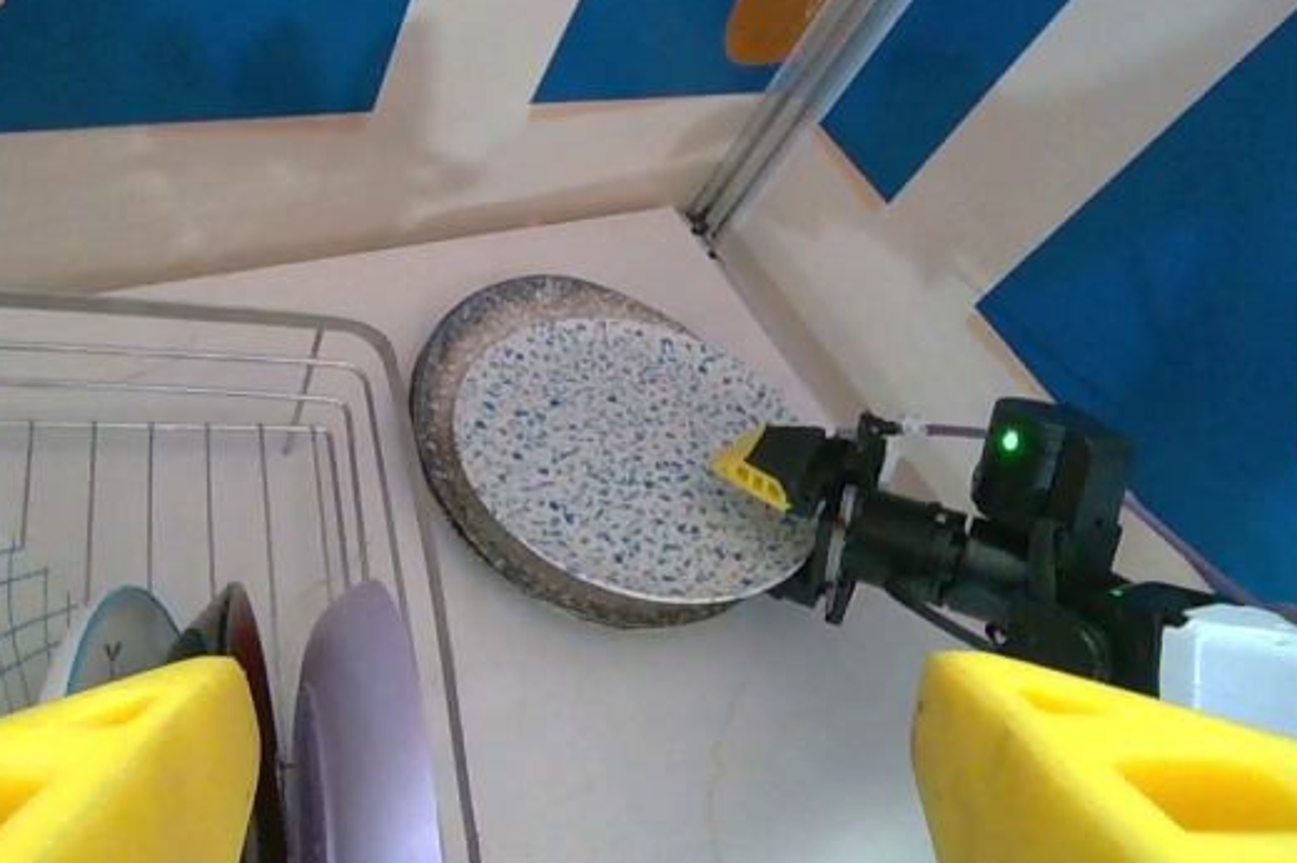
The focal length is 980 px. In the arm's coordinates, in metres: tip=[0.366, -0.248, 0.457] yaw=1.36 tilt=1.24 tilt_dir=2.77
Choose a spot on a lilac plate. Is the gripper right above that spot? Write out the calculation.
Lilac plate: at (367, 779)
Spot straight below the gripper: below the image
Error right in the image ≈ 0.029 m
Error up in the image ≈ 0.074 m
Image right, in the arm's axes = (cos(yaw), sin(yaw)) = (cos(1.36), sin(1.36)) = (0.209, 0.978)
Image up, in the arm's axes = (-sin(yaw), cos(yaw)) = (-0.978, 0.209)
Move = error right × image right + error up × image up = 0.029 × (0.209, 0.978) + 0.074 × (-0.978, 0.209) = (-0.066, 0.044) m
New position = tip + move = (0.366, -0.248) + (-0.066, 0.044) = (0.300, -0.204) m
Length of the move = √((-0.066)² + 0.044²) = 0.079 m
Lined up (within 0.02 m)? 0.079 ≥ 0.02, so no
